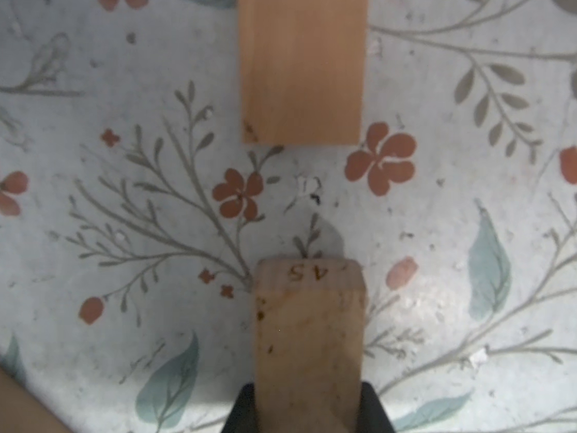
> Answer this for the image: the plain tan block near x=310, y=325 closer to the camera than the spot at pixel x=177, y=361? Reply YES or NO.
YES
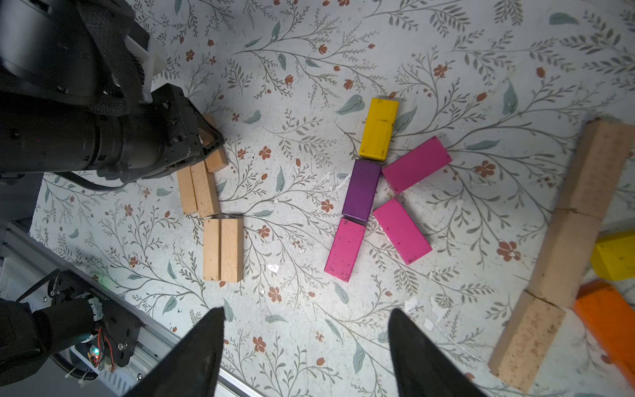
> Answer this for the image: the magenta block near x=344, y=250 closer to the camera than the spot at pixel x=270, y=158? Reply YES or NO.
YES
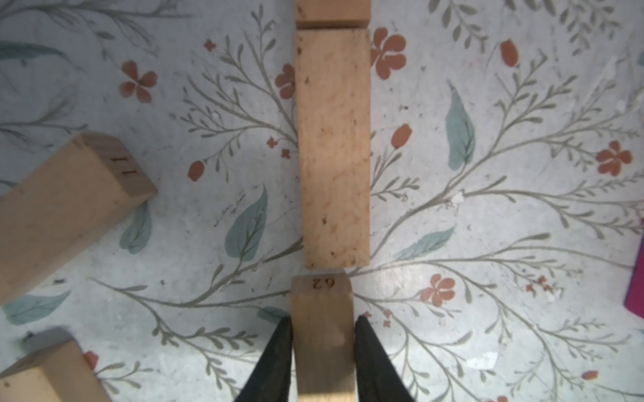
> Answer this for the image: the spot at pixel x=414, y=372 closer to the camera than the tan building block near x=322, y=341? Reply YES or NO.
NO
